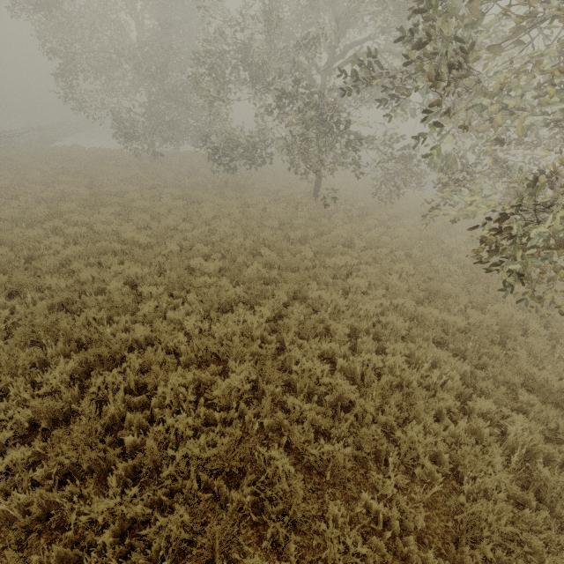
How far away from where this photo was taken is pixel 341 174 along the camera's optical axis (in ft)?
86.8

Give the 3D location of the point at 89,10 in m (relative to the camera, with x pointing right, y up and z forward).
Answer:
(-12.78, 18.05, 18.72)

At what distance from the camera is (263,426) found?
4.61 m

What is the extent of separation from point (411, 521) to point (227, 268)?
7.12 metres

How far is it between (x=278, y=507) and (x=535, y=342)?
6463mm

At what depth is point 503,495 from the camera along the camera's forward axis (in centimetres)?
377

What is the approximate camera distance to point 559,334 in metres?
7.06

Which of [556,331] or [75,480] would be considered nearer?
[75,480]

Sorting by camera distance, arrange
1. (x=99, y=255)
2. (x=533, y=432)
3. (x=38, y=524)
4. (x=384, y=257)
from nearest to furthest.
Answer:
(x=38, y=524)
(x=533, y=432)
(x=99, y=255)
(x=384, y=257)

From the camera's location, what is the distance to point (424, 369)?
5582mm

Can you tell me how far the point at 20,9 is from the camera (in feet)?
53.3

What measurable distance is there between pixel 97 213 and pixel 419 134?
12.2m

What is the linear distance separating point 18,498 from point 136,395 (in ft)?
5.89

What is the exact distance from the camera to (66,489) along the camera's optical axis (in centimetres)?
346

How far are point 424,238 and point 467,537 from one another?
40.4 feet

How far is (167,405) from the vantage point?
14.2ft

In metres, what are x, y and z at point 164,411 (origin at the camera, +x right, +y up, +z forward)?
(-1.84, -2.03, 4.41)

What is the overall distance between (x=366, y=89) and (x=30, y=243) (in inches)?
528

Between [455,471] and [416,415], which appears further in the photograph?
[416,415]

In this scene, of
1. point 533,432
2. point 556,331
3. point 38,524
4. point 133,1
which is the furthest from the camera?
point 133,1

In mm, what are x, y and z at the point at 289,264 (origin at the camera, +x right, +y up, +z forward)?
(244, 561, 9203)

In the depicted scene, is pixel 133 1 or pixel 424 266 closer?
pixel 424 266

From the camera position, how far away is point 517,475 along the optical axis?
416 centimetres
